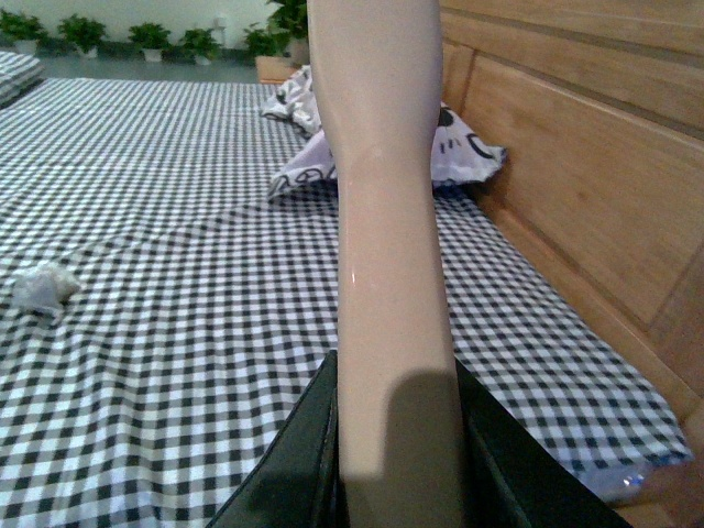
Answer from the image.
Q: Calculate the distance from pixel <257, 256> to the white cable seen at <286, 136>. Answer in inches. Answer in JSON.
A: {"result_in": null}
